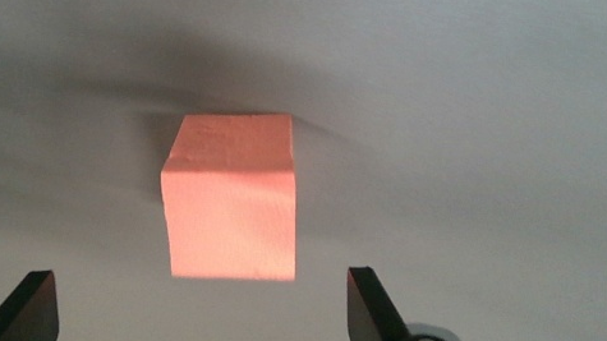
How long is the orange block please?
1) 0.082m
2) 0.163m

1)

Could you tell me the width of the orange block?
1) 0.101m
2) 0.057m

2)

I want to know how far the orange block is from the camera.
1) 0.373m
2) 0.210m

2)

